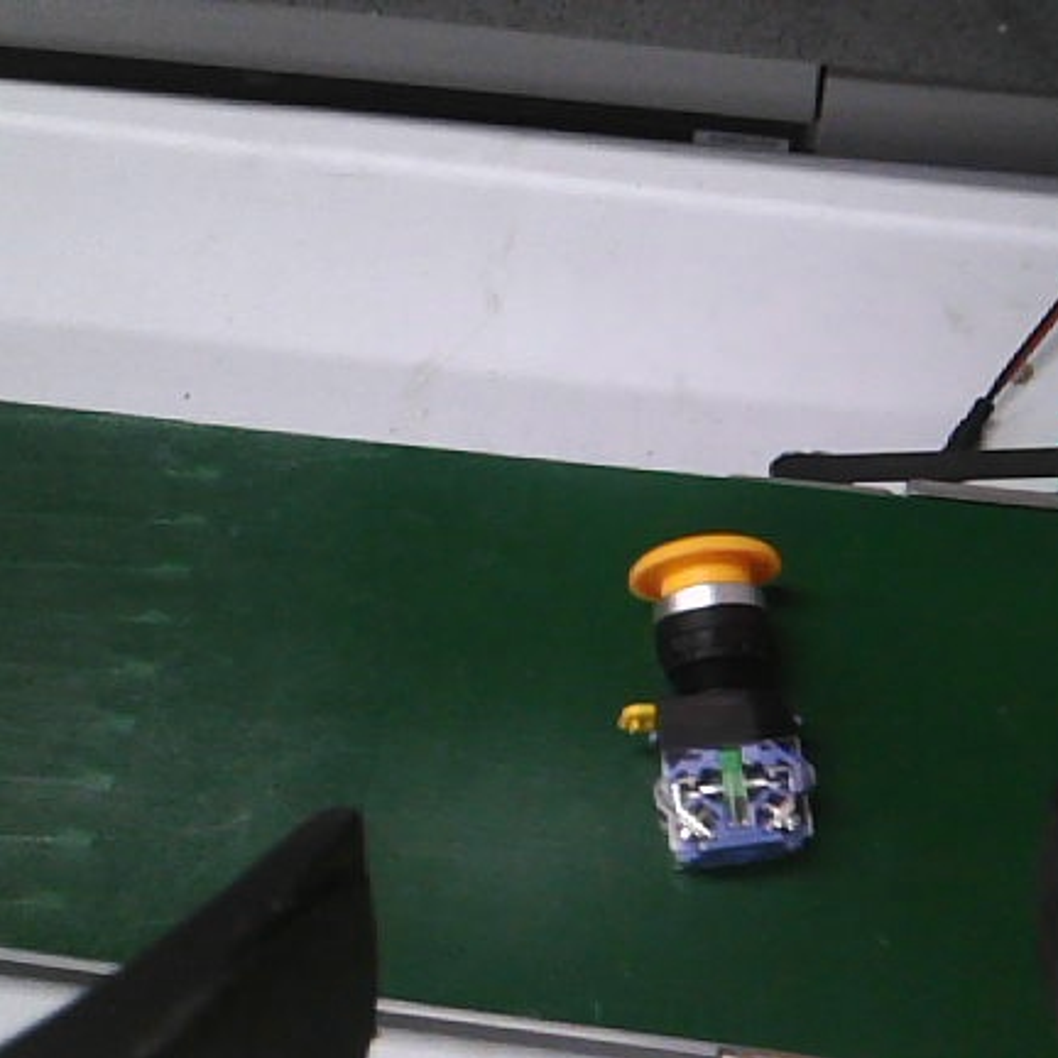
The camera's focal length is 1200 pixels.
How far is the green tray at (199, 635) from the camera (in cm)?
30.8
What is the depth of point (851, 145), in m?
0.472
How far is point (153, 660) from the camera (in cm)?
30.9
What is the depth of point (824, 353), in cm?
43.1
